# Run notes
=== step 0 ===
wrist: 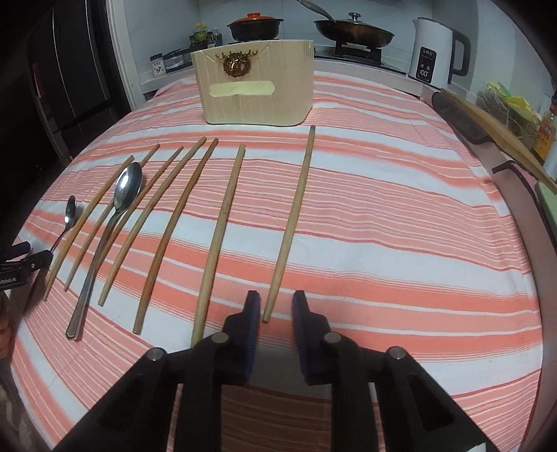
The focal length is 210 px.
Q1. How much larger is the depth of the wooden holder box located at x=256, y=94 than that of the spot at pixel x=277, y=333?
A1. Roughly 4.6 inches

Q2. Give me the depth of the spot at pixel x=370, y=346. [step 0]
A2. Roughly 4.1 inches

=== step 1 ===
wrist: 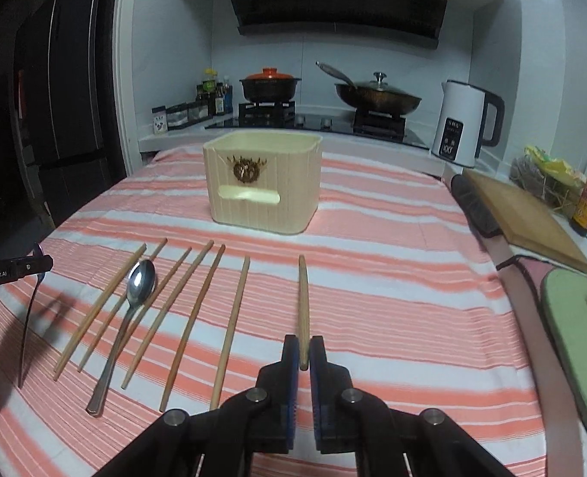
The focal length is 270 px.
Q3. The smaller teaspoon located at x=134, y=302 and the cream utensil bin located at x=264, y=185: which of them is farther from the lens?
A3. The cream utensil bin

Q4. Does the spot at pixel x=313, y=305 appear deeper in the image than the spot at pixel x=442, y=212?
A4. No

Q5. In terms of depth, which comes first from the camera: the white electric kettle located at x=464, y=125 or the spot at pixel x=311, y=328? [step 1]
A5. The spot at pixel x=311, y=328

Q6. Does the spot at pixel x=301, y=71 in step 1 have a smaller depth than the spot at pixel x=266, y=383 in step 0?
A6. No

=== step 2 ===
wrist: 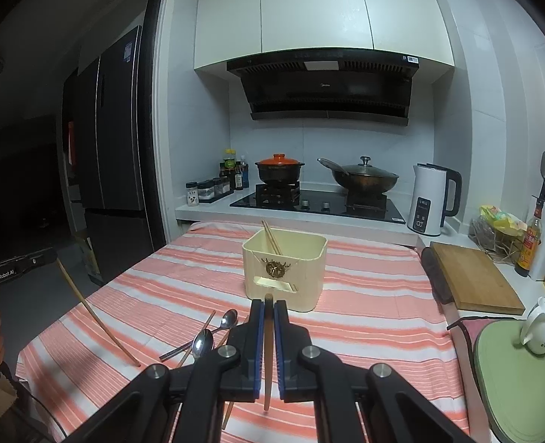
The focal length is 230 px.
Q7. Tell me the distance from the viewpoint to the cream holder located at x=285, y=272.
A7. Roughly 16.9 inches

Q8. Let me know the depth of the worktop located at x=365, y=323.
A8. Roughly 15.6 inches

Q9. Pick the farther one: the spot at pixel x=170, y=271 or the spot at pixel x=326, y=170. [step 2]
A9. The spot at pixel x=326, y=170

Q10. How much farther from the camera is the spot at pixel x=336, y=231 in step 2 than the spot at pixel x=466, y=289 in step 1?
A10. 19.8 inches

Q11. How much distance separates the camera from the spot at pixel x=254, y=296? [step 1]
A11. Roughly 11.1 inches

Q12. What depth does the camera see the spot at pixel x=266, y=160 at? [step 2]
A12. Roughly 43.9 inches

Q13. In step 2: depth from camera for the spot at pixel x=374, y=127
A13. Roughly 44.8 inches

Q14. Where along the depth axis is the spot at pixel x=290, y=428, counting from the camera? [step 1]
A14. Roughly 2.5 inches

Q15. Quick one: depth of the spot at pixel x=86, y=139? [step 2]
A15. Roughly 42.5 inches

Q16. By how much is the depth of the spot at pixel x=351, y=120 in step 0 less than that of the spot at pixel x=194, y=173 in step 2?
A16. 34.0 inches

